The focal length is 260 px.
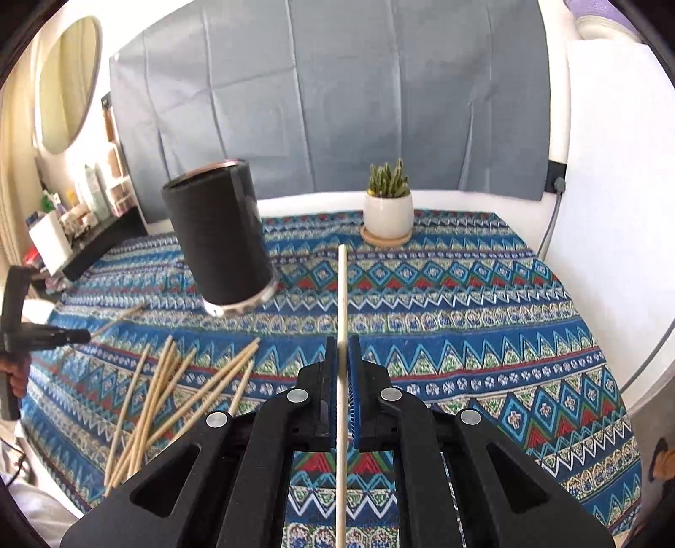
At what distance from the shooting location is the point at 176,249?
466 millimetres

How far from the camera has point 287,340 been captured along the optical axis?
0.847 ft

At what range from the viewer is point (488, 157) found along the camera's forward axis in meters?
0.471

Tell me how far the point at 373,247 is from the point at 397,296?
0.380 ft

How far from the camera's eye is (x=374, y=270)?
33.9cm

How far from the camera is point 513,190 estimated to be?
503mm

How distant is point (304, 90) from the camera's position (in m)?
0.431

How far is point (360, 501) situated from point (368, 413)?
12.9 centimetres

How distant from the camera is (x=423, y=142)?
0.478 metres

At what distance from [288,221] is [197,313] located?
0.863 ft

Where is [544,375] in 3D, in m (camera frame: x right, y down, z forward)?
(0.202, 0.093, 0.181)

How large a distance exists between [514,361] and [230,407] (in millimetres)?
271

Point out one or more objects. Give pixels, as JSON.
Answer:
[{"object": "pale chopstick", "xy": [343, 291]}]

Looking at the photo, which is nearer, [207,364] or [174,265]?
[207,364]

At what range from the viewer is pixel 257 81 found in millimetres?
418

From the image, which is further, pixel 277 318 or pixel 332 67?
pixel 332 67

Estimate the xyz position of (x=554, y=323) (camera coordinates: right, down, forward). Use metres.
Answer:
(0.260, 0.051, 0.226)

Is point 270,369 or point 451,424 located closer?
point 451,424
